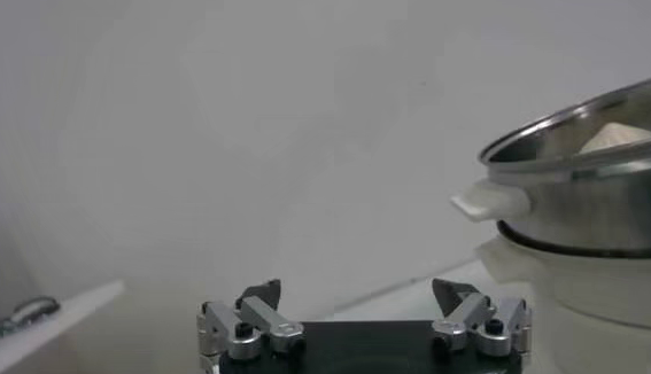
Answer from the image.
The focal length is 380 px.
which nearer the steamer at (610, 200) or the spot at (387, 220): The steamer at (610, 200)
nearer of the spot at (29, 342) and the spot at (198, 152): The spot at (29, 342)
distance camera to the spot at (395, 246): 67.3 cm
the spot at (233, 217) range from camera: 68.2 cm
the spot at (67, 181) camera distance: 69.0 cm
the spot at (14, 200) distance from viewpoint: 69.9 cm
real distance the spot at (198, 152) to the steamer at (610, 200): 60.1 cm
